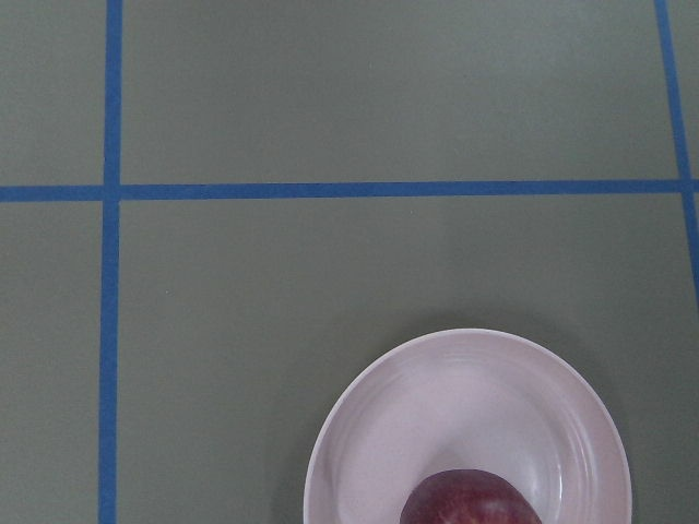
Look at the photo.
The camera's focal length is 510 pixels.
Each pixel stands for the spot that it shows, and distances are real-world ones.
| pixel (314, 469) distance from pixel (691, 389) | 264 mm |
| distance from pixel (410, 214) to pixel (182, 158) | 154 mm |
| true distance pixel (331, 210) to pixel (473, 381) | 145 mm |
